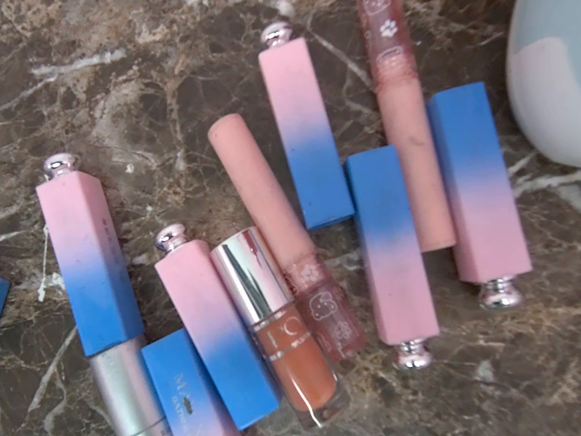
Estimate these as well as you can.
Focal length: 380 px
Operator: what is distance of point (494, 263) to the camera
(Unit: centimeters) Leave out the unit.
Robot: 15
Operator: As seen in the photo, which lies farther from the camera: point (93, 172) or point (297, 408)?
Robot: point (93, 172)
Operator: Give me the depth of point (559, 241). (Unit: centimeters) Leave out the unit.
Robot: 16
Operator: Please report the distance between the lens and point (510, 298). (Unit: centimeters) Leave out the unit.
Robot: 15
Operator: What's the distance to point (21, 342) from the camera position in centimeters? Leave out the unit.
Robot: 17
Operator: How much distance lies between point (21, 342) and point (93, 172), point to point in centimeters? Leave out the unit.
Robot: 8
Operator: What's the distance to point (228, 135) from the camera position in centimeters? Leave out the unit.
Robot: 16
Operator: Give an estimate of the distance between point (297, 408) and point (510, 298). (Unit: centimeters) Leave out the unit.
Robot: 9
